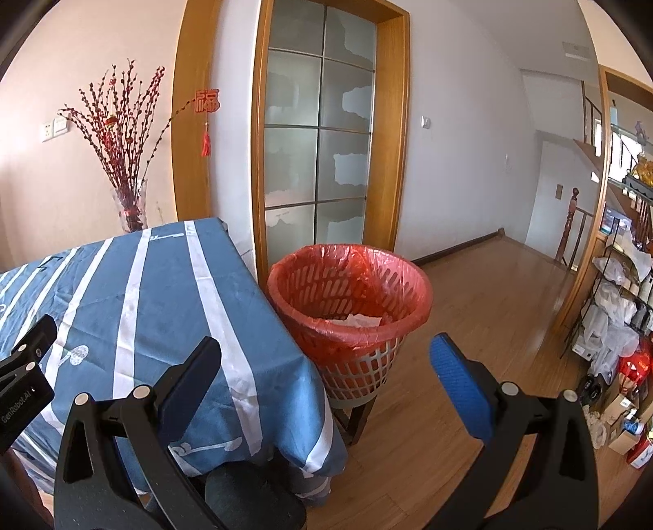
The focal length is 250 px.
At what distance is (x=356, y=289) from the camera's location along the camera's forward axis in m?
0.570

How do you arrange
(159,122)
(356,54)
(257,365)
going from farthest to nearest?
(356,54) > (159,122) > (257,365)

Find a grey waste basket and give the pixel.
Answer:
[351, 309]

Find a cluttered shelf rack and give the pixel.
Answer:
(620, 309)

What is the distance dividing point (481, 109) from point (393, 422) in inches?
108.85

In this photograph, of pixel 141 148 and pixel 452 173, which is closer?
pixel 141 148

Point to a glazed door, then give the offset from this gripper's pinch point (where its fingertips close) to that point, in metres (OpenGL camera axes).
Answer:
[318, 155], offset (-0.052, 0.748, -1.400)

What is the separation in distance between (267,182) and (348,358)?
131.8 centimetres

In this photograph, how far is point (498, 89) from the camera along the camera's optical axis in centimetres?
189.0

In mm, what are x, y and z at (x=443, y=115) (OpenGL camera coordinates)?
(930, 1188, -1584)

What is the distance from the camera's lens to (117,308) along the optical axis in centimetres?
28.1

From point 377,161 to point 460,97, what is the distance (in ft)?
3.604

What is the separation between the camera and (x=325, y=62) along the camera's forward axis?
1233mm

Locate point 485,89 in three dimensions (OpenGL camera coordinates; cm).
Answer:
(167.7, 185.0, -175.8)

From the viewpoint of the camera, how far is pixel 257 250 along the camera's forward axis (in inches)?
48.76

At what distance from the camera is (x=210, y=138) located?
90.1 centimetres

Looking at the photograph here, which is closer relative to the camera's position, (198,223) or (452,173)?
(198,223)

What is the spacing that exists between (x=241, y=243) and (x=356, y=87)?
1.319 m

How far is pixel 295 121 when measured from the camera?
1.343 meters

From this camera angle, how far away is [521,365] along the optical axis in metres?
1.082
